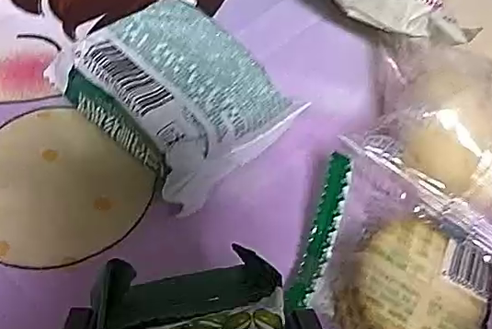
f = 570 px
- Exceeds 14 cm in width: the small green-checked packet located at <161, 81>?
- Nope
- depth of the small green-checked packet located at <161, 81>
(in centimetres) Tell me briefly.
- Roughly 18.0 cm from the viewpoint.
